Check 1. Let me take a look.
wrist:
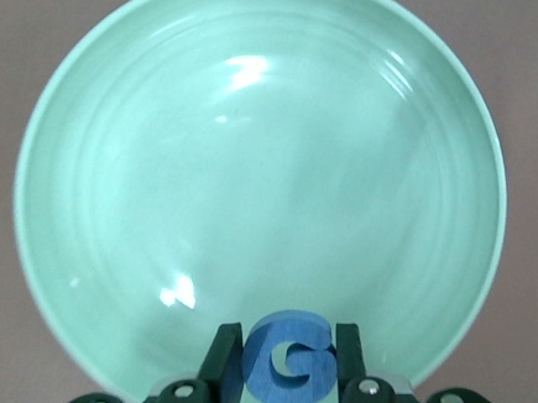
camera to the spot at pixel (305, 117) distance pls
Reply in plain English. Roughly 208 millimeters from the viewpoint.
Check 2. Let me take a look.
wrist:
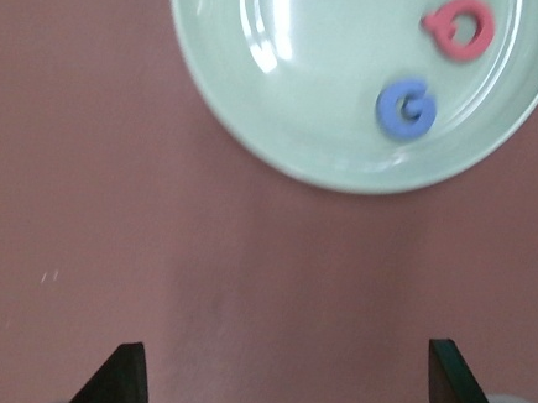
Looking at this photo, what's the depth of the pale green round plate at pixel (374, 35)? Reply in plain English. The depth is 247 millimeters.
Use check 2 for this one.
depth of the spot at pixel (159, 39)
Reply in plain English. Somewhere near 255 millimeters.
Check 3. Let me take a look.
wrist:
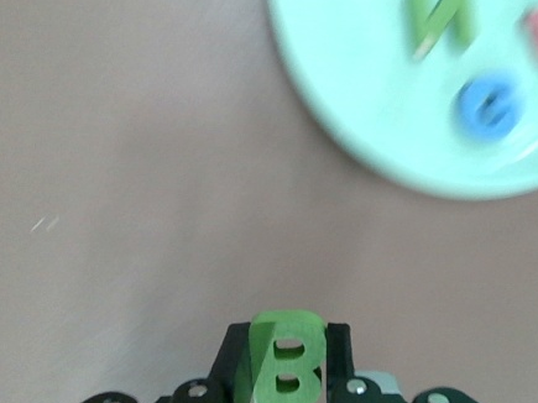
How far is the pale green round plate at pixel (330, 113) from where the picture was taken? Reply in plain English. 202 millimeters or so.
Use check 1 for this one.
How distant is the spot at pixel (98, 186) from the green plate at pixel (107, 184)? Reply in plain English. It's about 4 millimeters.
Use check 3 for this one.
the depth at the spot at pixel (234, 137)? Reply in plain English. Looks like 231 millimeters.
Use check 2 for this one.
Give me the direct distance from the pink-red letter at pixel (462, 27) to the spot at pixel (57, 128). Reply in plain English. ~224 millimeters
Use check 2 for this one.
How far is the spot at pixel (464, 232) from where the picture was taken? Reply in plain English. That's 271 millimeters.
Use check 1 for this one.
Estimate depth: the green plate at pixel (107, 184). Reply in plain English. Around 215 millimeters.
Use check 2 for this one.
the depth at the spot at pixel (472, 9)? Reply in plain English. 235 millimeters or so.
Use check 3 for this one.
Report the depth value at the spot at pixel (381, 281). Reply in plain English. The camera is 250 millimeters from the spot at pixel (381, 281).
